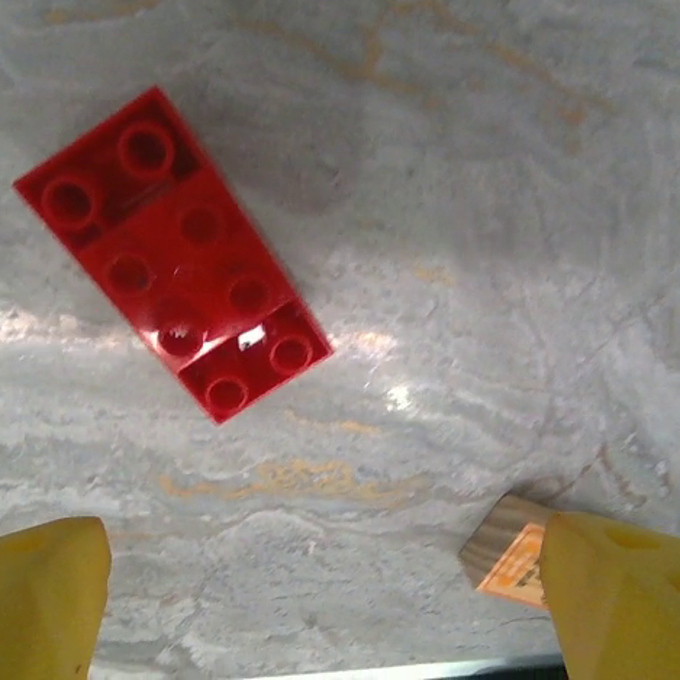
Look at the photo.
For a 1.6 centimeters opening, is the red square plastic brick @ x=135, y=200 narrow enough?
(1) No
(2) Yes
(1) No

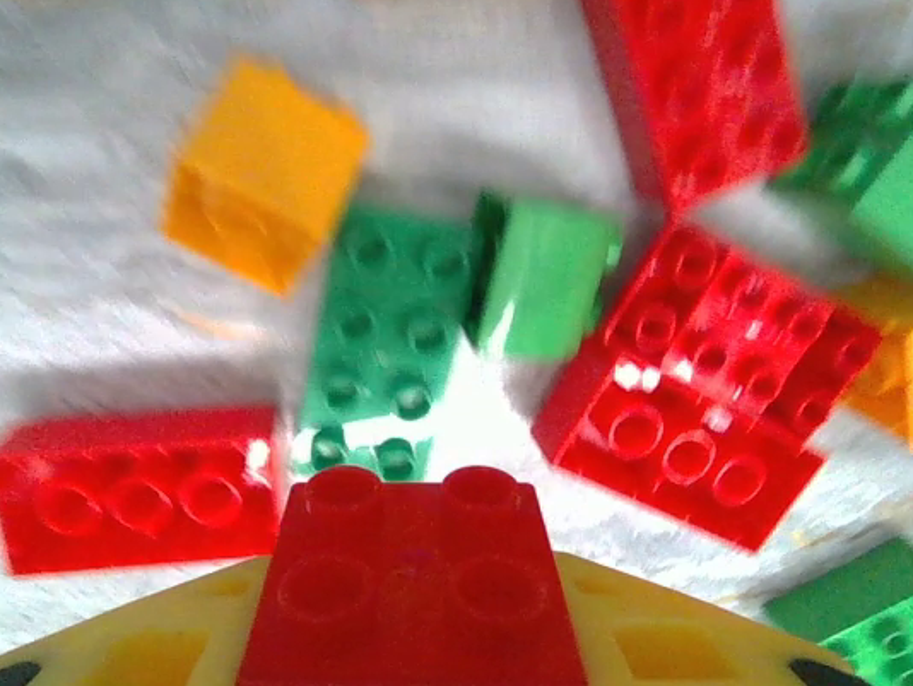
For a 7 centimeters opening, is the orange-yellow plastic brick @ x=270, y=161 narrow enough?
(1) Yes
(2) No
(1) Yes

